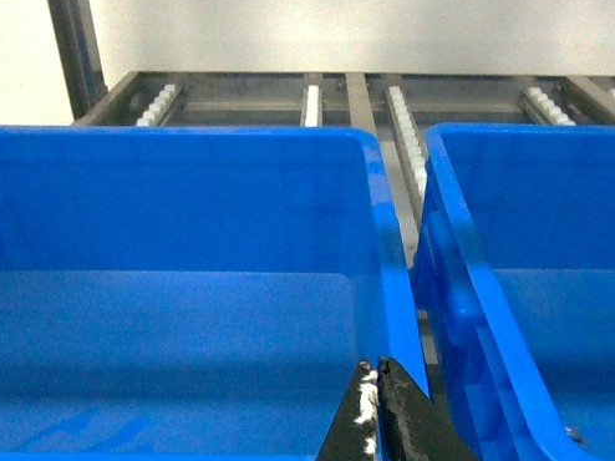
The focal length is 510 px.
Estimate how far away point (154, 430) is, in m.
0.385
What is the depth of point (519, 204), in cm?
47.0
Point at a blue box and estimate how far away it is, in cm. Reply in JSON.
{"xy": [153, 305], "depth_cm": 48.3}
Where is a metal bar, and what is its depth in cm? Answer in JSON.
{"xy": [90, 87], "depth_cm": 85.9}
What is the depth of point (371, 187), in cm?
36.3
